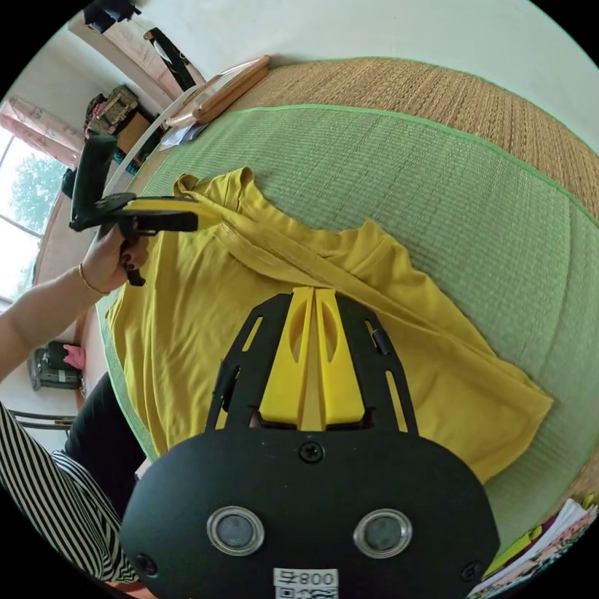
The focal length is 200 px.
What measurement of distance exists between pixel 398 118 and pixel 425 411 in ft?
1.46

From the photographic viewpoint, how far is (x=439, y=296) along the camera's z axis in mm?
185

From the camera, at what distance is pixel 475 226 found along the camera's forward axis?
0.596 ft

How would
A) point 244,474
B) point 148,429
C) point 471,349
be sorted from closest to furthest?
point 244,474, point 471,349, point 148,429

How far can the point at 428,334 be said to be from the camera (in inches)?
7.17

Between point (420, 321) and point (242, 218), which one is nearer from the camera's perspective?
point (420, 321)

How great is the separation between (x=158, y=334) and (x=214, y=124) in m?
0.68

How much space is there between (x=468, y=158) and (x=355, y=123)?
206 millimetres

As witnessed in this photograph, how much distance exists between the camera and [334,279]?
0.24 metres

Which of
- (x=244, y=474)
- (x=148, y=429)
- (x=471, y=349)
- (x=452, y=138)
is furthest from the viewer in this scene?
(x=148, y=429)

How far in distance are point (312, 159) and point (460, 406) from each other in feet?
1.31

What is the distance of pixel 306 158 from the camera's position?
30.3 cm

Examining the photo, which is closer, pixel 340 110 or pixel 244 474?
pixel 244 474

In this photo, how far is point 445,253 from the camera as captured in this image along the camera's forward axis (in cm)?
19.4

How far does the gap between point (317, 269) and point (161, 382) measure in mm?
324

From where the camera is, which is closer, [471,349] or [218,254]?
[471,349]

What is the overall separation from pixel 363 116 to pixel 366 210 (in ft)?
0.75

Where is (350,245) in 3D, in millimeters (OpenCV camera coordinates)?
(61, -66, 239)

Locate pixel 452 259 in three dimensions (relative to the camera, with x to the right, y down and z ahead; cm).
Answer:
(17.3, -4.4, 18.9)

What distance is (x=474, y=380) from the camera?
15.0 cm

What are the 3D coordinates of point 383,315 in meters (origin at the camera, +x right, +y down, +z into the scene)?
(0.088, 0.017, 0.203)

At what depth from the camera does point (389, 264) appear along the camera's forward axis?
20.8 cm

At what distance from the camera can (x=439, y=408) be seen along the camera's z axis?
0.16 metres
